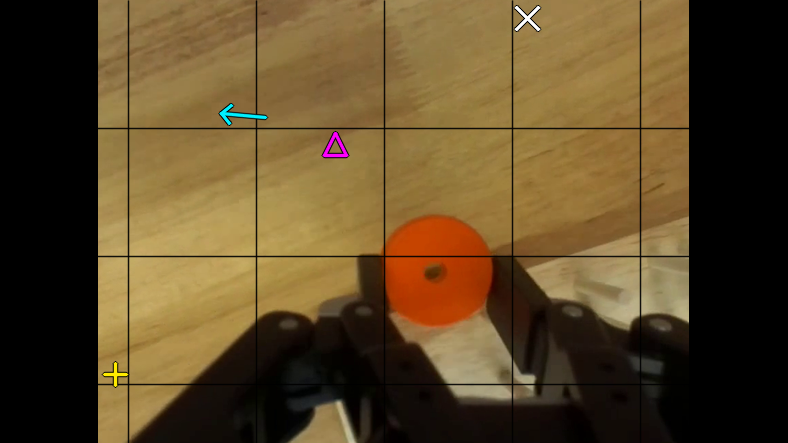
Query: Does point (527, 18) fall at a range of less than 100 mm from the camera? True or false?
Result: false
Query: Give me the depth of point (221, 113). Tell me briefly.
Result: 186 mm from the camera.
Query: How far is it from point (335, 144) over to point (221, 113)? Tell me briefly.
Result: Roughly 45 mm in a straight line.
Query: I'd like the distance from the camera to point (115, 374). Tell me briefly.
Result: Looks like 182 mm.
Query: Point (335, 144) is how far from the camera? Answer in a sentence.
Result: It's roughly 197 mm from the lens.
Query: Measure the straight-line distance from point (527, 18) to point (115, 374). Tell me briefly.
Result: About 216 mm apart.
